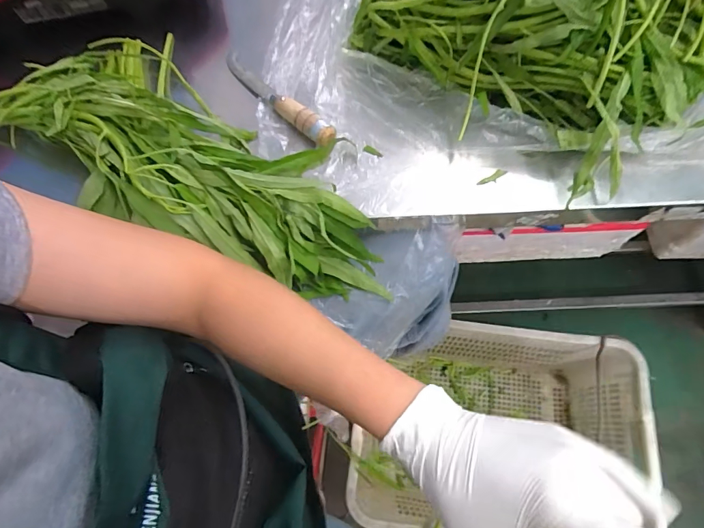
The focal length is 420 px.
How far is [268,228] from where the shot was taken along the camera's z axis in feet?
1.39

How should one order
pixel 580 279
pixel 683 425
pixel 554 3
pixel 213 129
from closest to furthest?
pixel 554 3 < pixel 213 129 < pixel 683 425 < pixel 580 279

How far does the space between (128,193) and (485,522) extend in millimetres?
397

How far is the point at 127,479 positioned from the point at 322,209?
0.922ft

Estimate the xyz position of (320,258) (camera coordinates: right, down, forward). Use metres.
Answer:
(-0.033, -0.005, 0.451)

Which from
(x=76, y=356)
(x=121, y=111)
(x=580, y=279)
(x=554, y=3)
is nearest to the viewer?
(x=76, y=356)

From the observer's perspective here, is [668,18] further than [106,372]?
Yes

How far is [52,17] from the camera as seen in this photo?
21.38 inches

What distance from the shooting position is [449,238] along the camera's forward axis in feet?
1.47

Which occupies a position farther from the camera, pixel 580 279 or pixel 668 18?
pixel 580 279

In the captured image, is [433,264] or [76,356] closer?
[76,356]

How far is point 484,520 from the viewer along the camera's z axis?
0.689 feet

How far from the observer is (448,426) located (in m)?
0.24

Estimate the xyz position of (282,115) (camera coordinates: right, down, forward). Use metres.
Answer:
(-0.081, -0.172, 0.489)

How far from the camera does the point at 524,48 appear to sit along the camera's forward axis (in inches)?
16.50

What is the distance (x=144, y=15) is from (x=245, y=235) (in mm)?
357

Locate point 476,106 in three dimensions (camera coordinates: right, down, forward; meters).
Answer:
(0.136, -0.173, 0.461)

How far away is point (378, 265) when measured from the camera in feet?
1.50

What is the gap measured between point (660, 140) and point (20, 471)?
22.99 inches

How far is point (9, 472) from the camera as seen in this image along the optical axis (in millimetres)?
209

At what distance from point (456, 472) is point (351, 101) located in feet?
1.27

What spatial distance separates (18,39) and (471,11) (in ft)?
1.94

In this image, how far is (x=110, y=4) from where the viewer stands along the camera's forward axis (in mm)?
541
